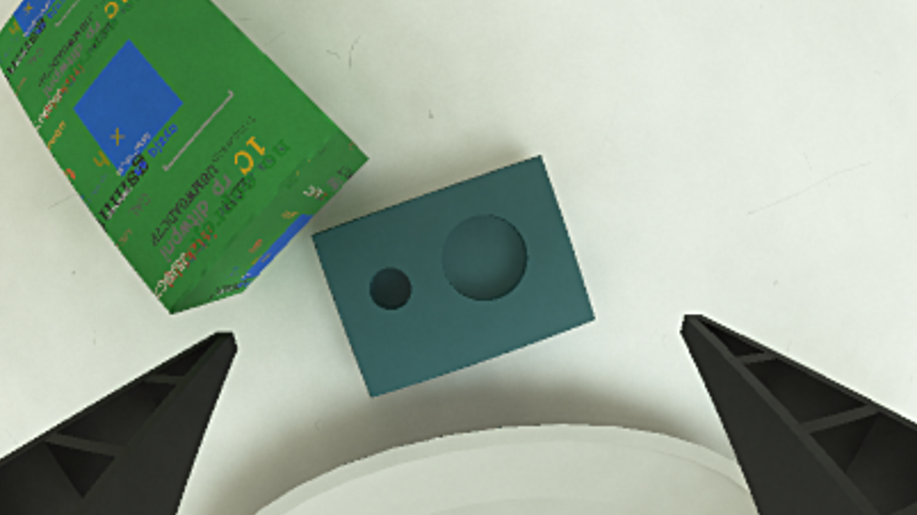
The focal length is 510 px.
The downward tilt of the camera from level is 86 deg.
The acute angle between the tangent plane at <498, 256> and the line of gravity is 90 deg.
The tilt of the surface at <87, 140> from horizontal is 0 deg.
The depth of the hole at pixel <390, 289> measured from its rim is 0.8 cm.
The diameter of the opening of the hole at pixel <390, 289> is 1.0 cm.
